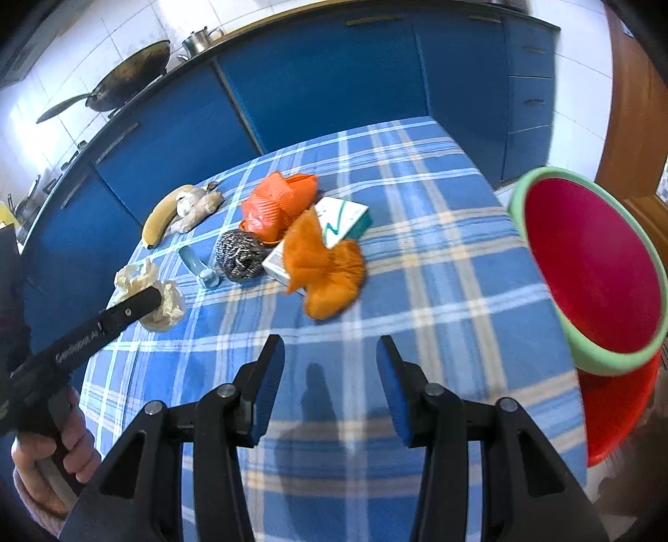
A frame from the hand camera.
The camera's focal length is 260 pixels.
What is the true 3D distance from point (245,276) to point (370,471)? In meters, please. 0.174 m
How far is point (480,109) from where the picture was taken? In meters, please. 0.591 m
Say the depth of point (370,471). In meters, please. 0.112 m
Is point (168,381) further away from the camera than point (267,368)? Yep
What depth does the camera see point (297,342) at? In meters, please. 0.174 m
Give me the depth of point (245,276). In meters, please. 0.209 m
